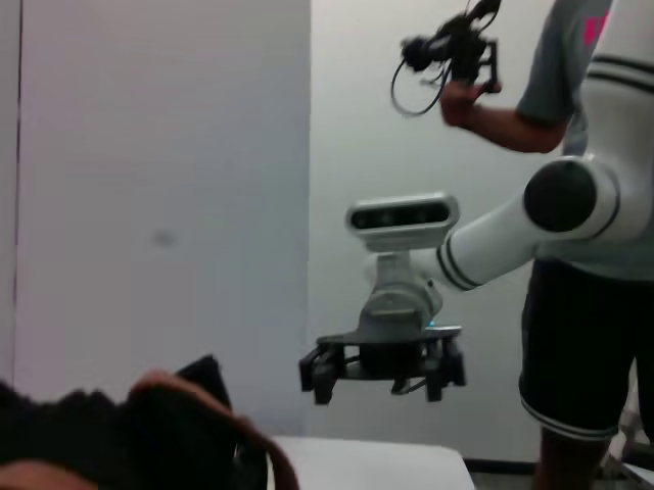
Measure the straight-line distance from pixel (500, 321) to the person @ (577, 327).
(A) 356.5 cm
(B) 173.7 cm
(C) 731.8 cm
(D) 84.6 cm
B
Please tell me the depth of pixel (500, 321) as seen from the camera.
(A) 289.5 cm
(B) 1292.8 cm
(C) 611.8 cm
A
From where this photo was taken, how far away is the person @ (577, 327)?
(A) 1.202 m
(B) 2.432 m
A
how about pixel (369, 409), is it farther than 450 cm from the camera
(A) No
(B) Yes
A
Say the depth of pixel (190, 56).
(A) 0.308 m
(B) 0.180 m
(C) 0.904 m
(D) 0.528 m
C
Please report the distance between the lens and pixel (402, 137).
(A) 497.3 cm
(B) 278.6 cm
B
